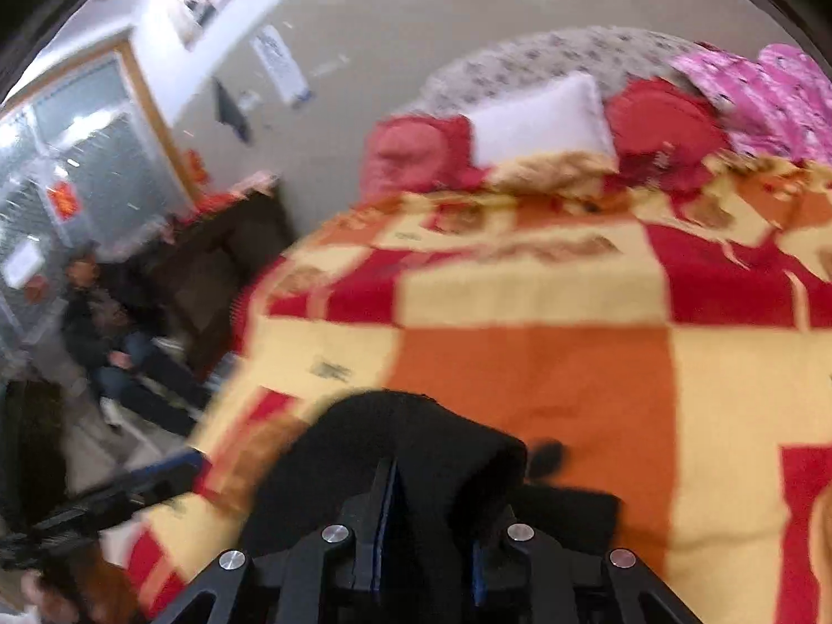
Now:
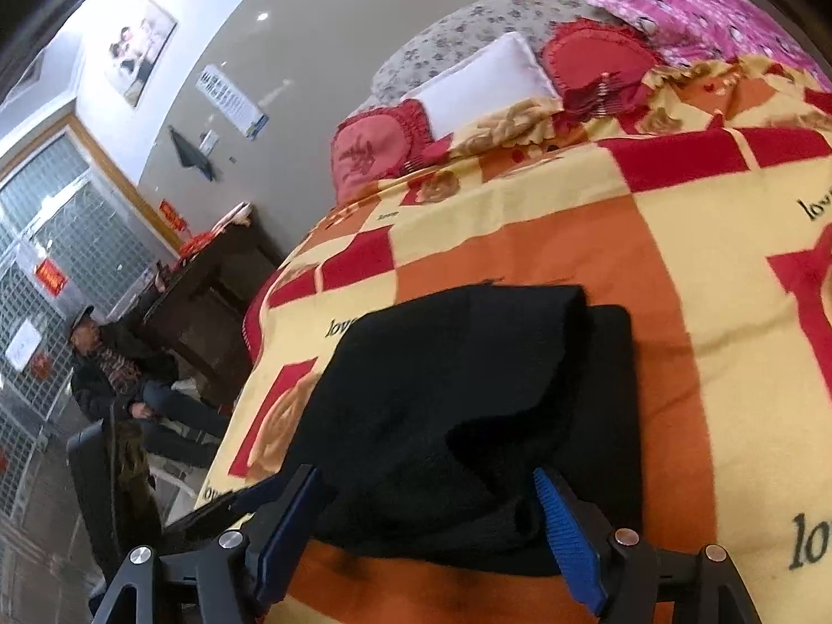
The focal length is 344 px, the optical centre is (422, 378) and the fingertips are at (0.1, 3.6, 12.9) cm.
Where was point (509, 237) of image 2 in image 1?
[528, 337]
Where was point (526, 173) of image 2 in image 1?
[564, 261]
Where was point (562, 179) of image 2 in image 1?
[601, 288]
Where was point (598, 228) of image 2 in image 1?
[623, 356]
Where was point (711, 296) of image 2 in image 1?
[711, 482]
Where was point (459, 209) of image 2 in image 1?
[481, 284]
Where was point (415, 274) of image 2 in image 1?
[418, 342]
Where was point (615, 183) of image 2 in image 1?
[654, 310]
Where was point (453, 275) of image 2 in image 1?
[458, 360]
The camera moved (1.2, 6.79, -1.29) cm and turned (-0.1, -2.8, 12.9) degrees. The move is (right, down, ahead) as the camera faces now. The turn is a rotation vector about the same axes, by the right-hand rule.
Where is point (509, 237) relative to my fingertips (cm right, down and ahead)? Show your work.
Same point in image 1: (528, 337)
Lens distortion: too large to triangulate
Depth ≈ 26.7 cm
Right of the camera ≈ 7.3 cm
Down from the camera ≈ -11.9 cm
Offset = (right, down, depth) - fingertips = (7.3, -11.9, 26.7) - (0.1, 3.6, 12.9) = (7.2, -15.5, 13.8) cm
Would closing now pinch that exact spot? no
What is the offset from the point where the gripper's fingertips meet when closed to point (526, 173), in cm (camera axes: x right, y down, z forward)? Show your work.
Same point in image 1: (564, 261)
Lens distortion: too large to triangulate
Depth ≈ 25.7 cm
Right of the camera ≈ 9.2 cm
Down from the camera ≈ -18.3 cm
Offset = (right, down, depth) - fingertips = (9.2, -18.3, 25.7) - (0.1, 3.6, 12.9) = (9.1, -21.9, 12.8) cm
Would closing now pinch that exact spot? no
